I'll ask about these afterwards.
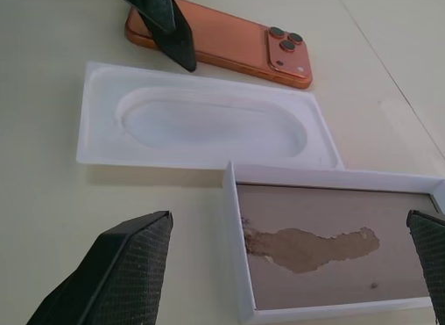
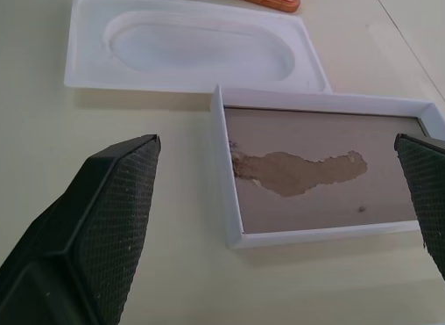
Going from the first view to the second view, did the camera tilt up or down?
down
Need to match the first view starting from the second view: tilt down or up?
up
